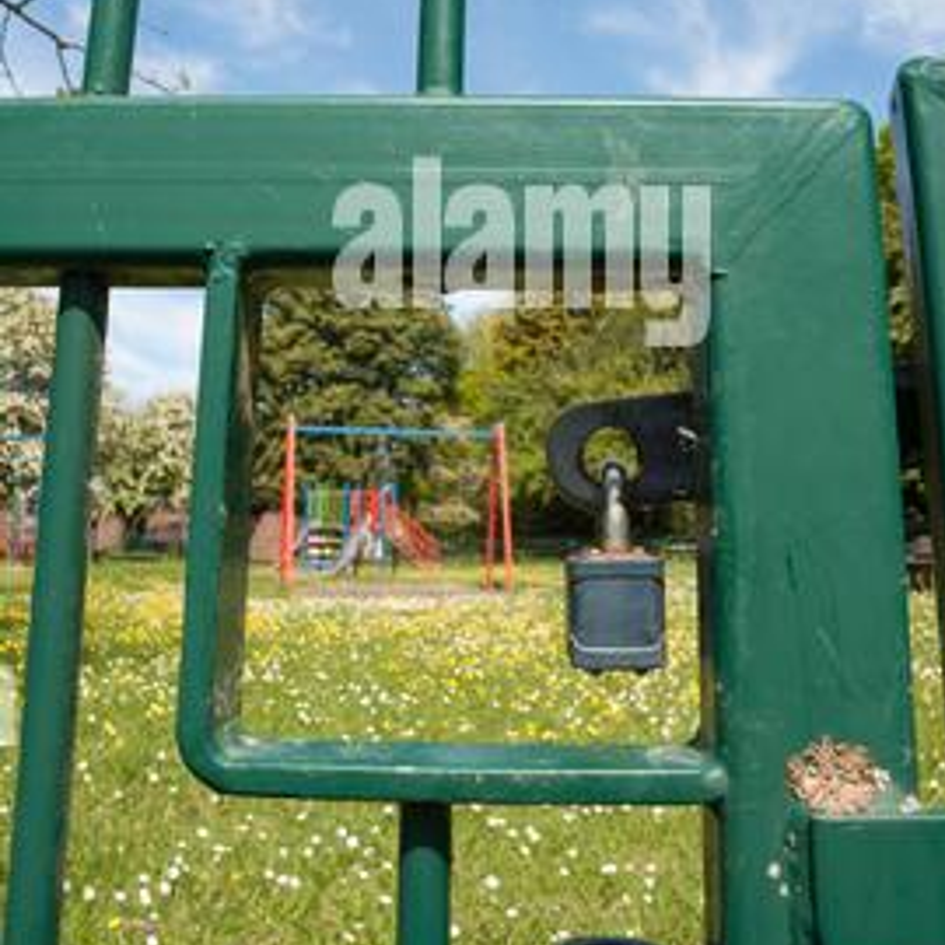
Prompt: Tell me the distance from the viewpoint to the padlock.
[A] 16.6 inches
[B] 23.7 inches
Response: B

Prompt: would the padlock be more than 2.9 inches across
[A] No
[B] Yes
Response: A

Prompt: What's the physical length of the padlock?
[A] 5.1 inches
[B] 8.2 inches
[C] 2.0 inches
[D] 3.1 inches
Response: D

